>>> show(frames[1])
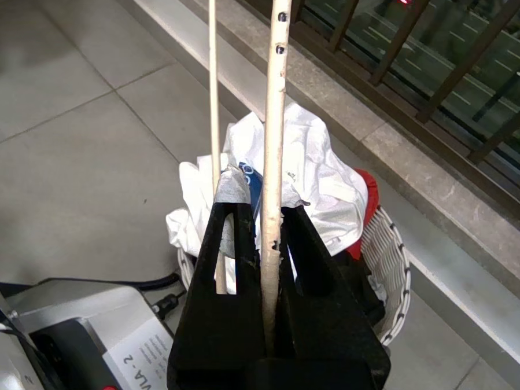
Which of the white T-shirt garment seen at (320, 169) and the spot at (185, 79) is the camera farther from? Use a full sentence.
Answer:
Depth comparison of the white T-shirt garment seen at (320, 169) and the spot at (185, 79): the farther is the spot at (185, 79).
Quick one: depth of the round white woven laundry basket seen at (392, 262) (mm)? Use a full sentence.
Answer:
The estimated depth of the round white woven laundry basket seen at (392, 262) from the camera is 636 millimeters.
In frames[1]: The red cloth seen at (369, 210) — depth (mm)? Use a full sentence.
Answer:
Seen from the camera, the red cloth seen at (369, 210) lies at a depth of 641 millimeters.
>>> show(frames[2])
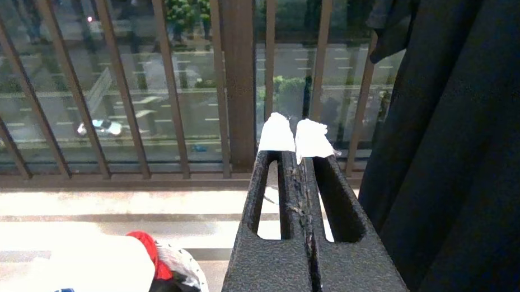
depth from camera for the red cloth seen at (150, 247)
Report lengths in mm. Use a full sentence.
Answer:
The picture puts the red cloth seen at (150, 247) at a depth of 913 millimeters.
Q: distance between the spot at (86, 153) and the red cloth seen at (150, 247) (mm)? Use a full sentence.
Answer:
distance from the spot at (86, 153) to the red cloth seen at (150, 247) is roughly 407 millimeters
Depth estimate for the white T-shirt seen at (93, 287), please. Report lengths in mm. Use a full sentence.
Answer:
The white T-shirt seen at (93, 287) has a depth from the camera of 775 millimeters.
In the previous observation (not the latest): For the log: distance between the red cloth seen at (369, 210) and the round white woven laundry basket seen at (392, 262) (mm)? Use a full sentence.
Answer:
The vector from the red cloth seen at (369, 210) to the round white woven laundry basket seen at (392, 262) has a length of 91 millimeters.
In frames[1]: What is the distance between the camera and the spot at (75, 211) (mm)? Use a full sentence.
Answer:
The camera is separated from the spot at (75, 211) by 912 millimeters.
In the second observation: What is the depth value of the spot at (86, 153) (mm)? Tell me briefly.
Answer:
The depth at the spot at (86, 153) is 1125 millimeters.
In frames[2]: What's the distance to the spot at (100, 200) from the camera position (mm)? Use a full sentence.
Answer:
The distance between the lens and the spot at (100, 200) is 1133 millimeters.
